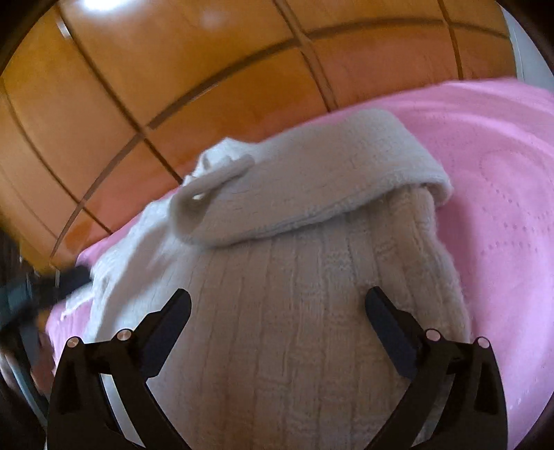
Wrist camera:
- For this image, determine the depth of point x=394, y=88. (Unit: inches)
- 13.3 in
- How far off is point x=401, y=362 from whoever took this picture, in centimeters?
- 6.3 cm
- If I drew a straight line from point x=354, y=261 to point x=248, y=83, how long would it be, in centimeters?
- 39.1 cm
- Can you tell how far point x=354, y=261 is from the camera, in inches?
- 4.7 in
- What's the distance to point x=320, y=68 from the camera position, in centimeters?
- 32.0 cm
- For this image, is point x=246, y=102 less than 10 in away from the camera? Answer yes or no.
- no
